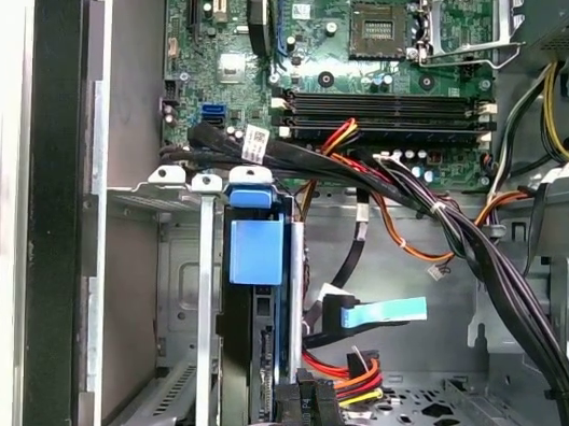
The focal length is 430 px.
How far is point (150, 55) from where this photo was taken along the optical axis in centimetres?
29.0

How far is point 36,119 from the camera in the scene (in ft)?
0.523

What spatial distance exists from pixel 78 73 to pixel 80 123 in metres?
0.018

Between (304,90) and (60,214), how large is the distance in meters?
0.211

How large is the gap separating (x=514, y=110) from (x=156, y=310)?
0.303 metres

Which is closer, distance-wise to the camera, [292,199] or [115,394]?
[292,199]

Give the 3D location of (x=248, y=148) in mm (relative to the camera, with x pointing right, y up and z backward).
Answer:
(-21, 36, -246)

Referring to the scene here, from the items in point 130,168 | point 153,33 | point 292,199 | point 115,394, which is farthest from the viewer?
point 153,33

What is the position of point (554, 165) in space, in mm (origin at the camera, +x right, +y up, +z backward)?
(205, 36, -327)

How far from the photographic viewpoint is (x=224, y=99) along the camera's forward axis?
32.0cm

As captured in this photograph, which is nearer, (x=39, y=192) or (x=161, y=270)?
(x=39, y=192)

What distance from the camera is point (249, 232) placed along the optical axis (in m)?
0.174

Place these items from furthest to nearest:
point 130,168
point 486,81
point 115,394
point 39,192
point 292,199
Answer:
1. point 486,81
2. point 130,168
3. point 115,394
4. point 292,199
5. point 39,192

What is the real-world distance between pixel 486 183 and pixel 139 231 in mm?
249

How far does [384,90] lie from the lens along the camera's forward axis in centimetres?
32.1

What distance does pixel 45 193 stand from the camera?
15.8 centimetres

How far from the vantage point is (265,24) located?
260mm

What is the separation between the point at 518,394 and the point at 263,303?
20.4 cm

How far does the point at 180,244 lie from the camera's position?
0.327 m

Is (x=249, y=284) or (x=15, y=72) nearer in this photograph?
(x=249, y=284)

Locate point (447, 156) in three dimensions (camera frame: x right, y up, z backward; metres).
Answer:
(0.121, 0.042, -0.319)

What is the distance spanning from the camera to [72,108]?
160 millimetres

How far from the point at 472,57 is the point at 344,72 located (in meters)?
0.092
